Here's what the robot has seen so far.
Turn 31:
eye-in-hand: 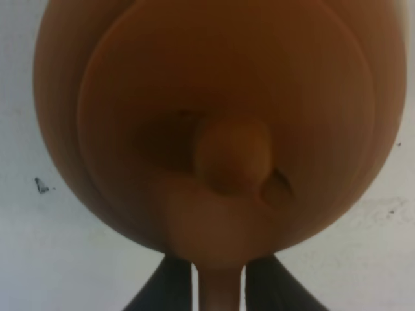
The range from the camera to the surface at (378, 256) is 16.7 cm.
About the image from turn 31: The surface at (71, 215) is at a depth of 16.9 cm.
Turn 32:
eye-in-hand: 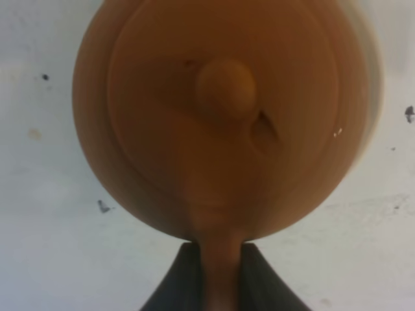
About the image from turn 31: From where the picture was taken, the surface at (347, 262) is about 16.9 cm away.
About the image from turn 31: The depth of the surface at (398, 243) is 16.4 cm.
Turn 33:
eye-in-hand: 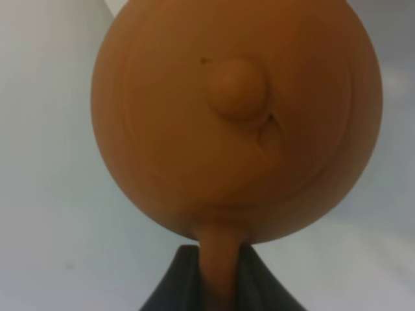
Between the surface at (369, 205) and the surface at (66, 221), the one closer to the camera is the surface at (369, 205).
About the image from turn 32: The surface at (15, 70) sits 18.4 cm from the camera.
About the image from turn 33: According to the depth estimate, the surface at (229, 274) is 9.1 cm from the camera.
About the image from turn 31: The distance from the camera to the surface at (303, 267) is 17.1 cm.
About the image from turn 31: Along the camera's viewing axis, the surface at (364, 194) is 15.6 cm out.
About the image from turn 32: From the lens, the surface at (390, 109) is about 17.5 cm away.
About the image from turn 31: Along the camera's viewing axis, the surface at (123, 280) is 18.0 cm out.
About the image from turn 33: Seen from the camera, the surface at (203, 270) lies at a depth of 9.1 cm.
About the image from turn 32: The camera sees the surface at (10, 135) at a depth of 19.5 cm.
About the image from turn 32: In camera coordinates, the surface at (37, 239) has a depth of 21.1 cm.
